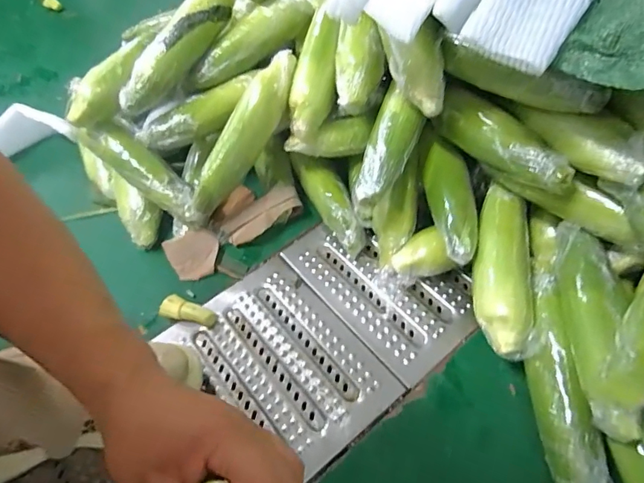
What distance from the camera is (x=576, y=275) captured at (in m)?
0.430

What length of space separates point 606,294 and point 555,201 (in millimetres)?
108

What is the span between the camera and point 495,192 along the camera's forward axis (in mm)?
509

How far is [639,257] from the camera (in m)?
0.429

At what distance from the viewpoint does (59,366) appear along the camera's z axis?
283 mm

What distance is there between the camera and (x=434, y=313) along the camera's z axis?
1.744ft

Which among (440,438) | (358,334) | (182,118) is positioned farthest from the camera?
(182,118)

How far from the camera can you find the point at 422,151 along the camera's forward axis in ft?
1.880

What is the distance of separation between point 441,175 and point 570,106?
170mm

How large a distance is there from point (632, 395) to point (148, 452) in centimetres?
34.8

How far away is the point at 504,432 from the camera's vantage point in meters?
0.449

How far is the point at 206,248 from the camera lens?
0.613 metres

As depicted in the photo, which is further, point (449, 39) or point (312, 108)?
point (312, 108)

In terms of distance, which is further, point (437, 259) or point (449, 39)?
point (437, 259)

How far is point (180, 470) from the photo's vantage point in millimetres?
241

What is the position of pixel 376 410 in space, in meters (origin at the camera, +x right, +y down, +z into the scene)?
(0.058, 0.181, 0.469)

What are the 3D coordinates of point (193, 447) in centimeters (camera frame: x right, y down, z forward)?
(-7.2, 11.6, 24.5)

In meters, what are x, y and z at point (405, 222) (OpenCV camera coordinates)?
(0.104, -0.024, 0.545)

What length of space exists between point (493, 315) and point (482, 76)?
0.812 feet

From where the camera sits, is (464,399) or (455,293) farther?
(455,293)

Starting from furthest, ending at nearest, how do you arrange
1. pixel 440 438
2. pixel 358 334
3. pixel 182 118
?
pixel 182 118 > pixel 358 334 > pixel 440 438

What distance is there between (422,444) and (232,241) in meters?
0.351

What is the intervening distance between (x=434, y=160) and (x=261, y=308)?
0.291 m
